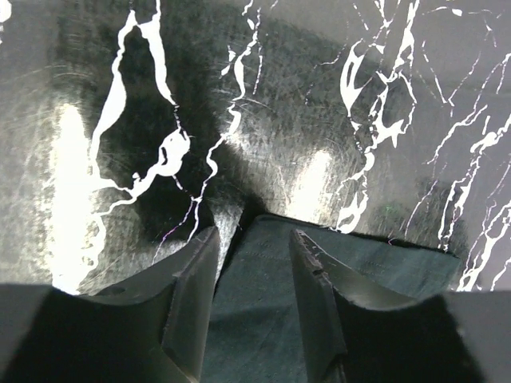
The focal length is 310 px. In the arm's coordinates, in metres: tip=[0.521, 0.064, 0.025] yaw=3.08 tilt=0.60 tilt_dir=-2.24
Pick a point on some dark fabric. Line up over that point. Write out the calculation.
Dark fabric: pixel (254, 339)
Spot straight below the gripper: (246, 226)
Offset right in the picture ≈ 0.005 m
Offset up in the picture ≈ -0.076 m
Picture right, in the arm's axes = (cos(yaw), sin(yaw)) = (cos(3.08), sin(3.08)) = (-0.998, 0.062)
Picture up, in the arm's axes = (-sin(yaw), cos(yaw)) = (-0.062, -0.998)
Move = offset right × picture right + offset up × picture up = 0.005 × (-0.998, 0.062) + (-0.076) × (-0.062, -0.998) = (0.000, 0.076) m
New position = tip + move = (0.521, 0.064) + (0.000, 0.076) = (0.521, 0.140) m
Distance to move = √(0.000² + 0.076²) = 0.076 m
Lined up already (within 0.02 m)? 0.076 ≥ 0.02, so no
